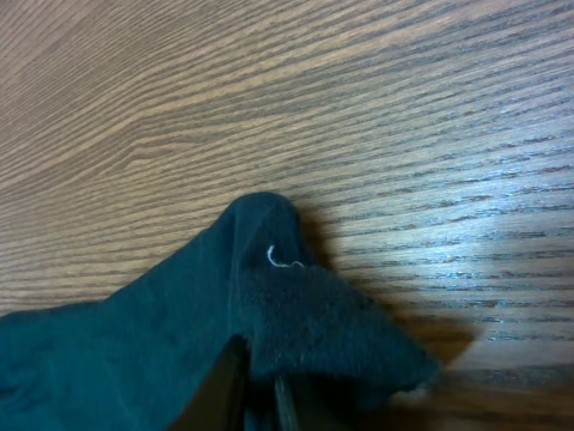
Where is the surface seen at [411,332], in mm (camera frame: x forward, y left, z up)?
(109, -34, -32)

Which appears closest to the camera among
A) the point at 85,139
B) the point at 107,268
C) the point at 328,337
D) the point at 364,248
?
the point at 328,337

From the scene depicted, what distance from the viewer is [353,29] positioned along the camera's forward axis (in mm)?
128

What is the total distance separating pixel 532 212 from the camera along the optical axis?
98mm

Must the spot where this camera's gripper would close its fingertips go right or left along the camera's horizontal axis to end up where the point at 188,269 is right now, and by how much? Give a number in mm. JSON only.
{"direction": "left", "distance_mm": 30}

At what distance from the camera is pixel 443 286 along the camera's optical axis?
0.348 feet

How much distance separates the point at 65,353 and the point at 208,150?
12.2 cm

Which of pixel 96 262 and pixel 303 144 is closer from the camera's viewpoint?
pixel 303 144

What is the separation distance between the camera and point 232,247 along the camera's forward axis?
0.432 feet

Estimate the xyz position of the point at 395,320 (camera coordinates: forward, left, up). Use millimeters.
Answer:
(111, -30, -29)

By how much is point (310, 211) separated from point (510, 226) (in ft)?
0.18

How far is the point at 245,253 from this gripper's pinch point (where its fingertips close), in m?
0.04

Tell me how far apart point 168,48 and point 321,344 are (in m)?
0.15

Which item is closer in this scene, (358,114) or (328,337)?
(328,337)

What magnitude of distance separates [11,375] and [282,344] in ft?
0.64

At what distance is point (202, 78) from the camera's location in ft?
0.53

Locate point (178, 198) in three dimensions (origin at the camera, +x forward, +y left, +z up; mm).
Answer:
(160, 46, 7)

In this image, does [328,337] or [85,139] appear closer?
[328,337]

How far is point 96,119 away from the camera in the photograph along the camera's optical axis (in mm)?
198

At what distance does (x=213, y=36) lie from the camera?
0.16m

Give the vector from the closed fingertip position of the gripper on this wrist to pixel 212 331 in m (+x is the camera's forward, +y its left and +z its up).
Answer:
(0.041, 0.020, -0.006)

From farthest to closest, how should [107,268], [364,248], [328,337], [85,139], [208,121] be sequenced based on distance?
[85,139] > [107,268] > [208,121] > [364,248] > [328,337]

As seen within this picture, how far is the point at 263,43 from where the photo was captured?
0.480 feet

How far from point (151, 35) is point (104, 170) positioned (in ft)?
0.23

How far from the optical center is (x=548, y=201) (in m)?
0.10

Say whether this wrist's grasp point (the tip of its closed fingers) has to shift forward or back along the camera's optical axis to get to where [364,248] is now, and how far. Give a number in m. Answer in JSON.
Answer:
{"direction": "forward", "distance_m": 0.023}

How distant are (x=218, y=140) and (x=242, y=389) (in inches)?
4.07
